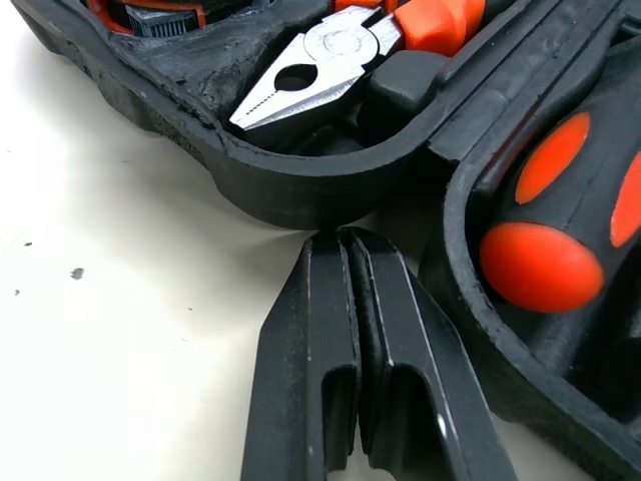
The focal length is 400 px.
Prompt: Assess if the spot at (166, 386) is at a larger distance from the camera than the spot at (546, 405).
Response: yes

Prompt: How far is the spot at (248, 141) from where the picture was taken? A rough figure will do. Use a full sentence.
Response: The z-distance from the camera to the spot at (248, 141) is 9 cm.

Prompt: Which is the closer of the two, the spot at (565, 218) or the spot at (330, 76)? Use a full sentence.
Response: Looking at the spot at (565, 218) and the spot at (330, 76), what sits nearer the lens is the spot at (565, 218).

